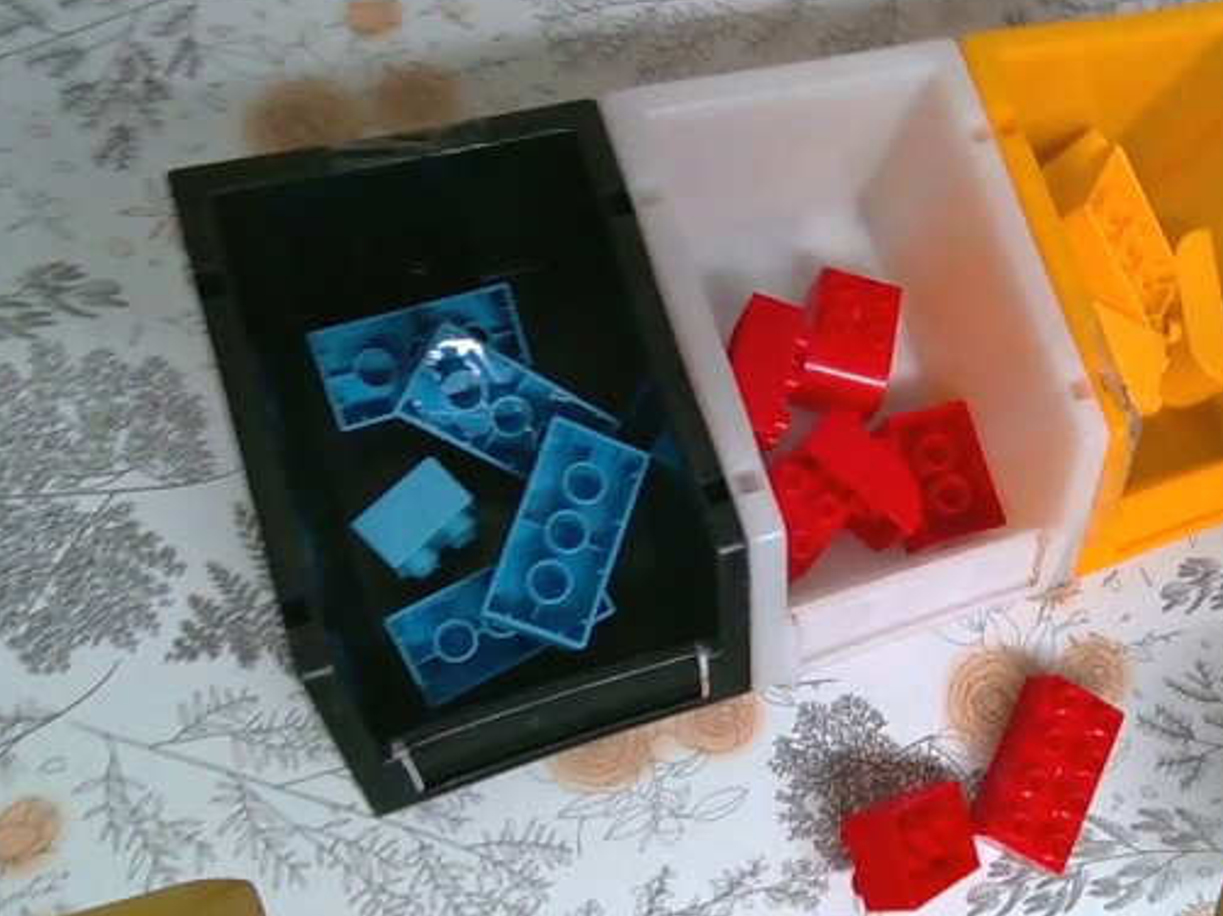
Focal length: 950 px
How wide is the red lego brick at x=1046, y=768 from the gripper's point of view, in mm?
36mm

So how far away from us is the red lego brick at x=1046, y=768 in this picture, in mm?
332mm

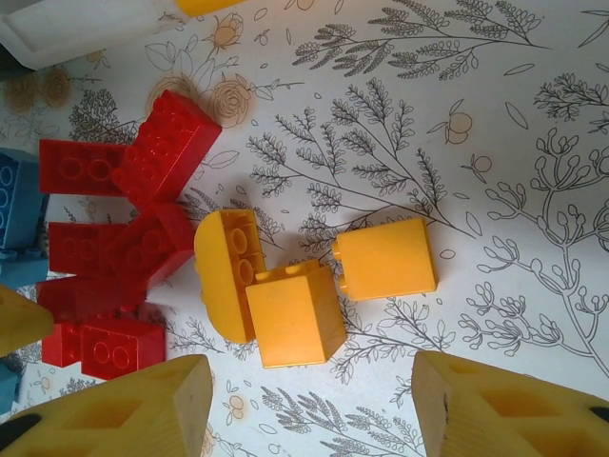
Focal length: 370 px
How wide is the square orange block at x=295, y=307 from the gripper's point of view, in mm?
41mm

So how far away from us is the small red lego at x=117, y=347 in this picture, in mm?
217mm

